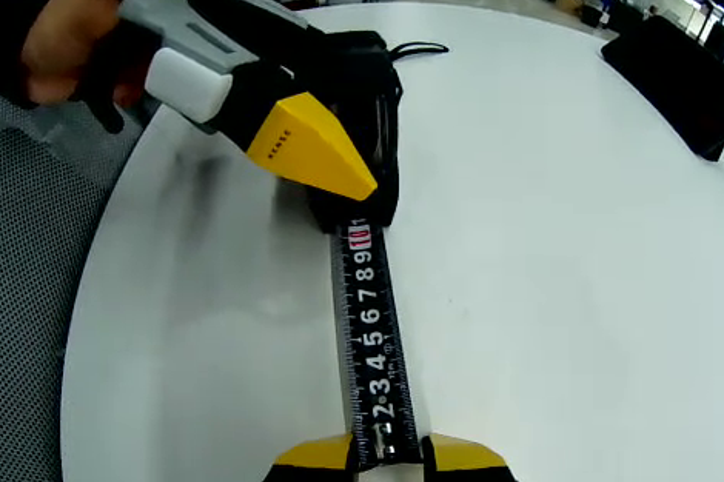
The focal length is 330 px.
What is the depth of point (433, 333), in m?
0.14
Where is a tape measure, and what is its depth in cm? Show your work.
Pixel: (370, 347)
Endpoints: (339, 349), (400, 338)
Size in the image = sqrt((400 - 339)^2 + (349 - 338)^2) = 62 px
Real size: about 2.5 cm
Depth = focal length * real size / size in the image = 330 * 2.5 / 62 = 13.3 cm
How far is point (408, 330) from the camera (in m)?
0.14
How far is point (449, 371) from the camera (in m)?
0.14
